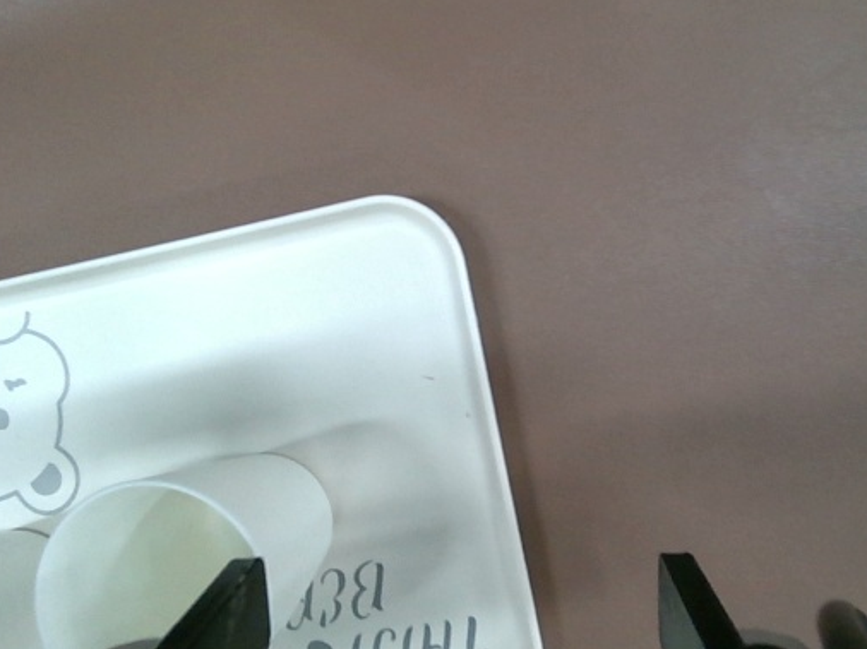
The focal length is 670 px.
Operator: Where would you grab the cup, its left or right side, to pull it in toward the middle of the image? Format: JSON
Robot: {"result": "right"}
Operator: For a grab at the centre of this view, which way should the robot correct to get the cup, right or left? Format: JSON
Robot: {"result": "left"}
